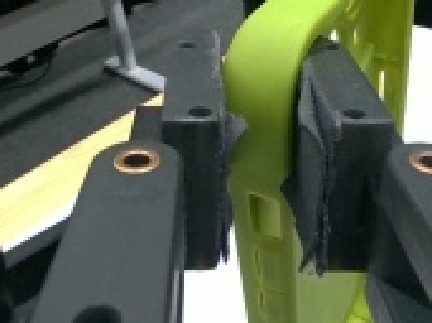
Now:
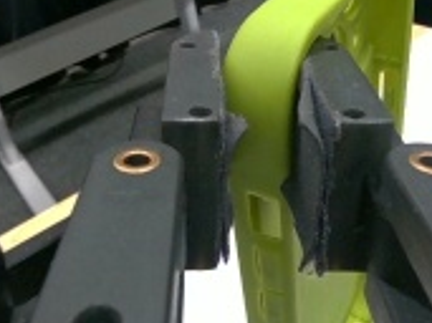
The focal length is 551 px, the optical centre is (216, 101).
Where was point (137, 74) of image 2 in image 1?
[67, 76]
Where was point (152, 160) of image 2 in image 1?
on the gripper
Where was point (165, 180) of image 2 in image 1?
on the gripper
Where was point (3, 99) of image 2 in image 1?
out of view
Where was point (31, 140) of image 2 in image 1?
out of view
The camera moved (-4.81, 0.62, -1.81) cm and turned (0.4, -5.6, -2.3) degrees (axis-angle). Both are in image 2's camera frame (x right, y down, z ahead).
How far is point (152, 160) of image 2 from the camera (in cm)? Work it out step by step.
Same point in image 1: it moves with the camera, so can't triangulate
Depth ≈ 7.7 cm
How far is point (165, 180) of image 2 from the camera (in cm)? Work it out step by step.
Same point in image 1: it moves with the camera, so can't triangulate
Depth ≈ 7.3 cm
